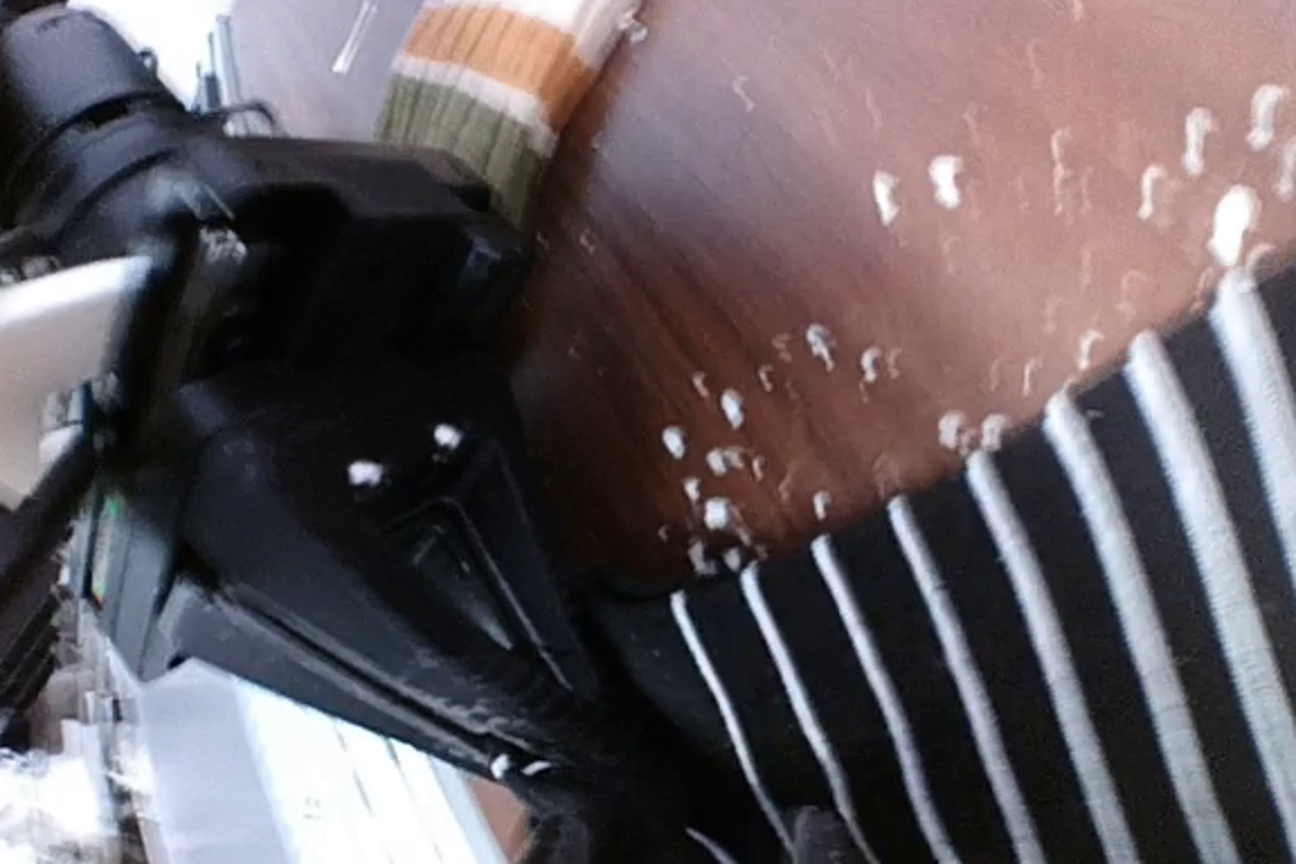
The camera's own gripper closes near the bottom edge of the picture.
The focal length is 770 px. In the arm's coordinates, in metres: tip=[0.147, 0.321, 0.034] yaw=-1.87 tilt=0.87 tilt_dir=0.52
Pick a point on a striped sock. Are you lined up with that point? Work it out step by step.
Striped sock: at (1119, 649)
Going straight down, the gripper lands at: (750, 822)
Gap right in the image ≈ 0.051 m
Gap up in the image ≈ 0.027 m
Image right, in the arm's axes = (cos(yaw), sin(yaw)) = (cos(-1.87), sin(-1.87)) = (-0.295, -0.956)
Image up, in the arm's axes = (-sin(yaw), cos(yaw)) = (0.956, -0.295)
Move = gap right * image right + gap up * image up = 0.051 * (-0.295, -0.956) + 0.027 * (0.956, -0.295) = (0.011, -0.057) m
New position = tip + move = (0.147, 0.321) + (0.011, -0.057) = (0.158, 0.264) m
Distance to move = sqrt(0.011^2 + (-0.057)^2) = 0.058 m
Lined up (within 0.02 m)? 0.058 >= 0.02, so no
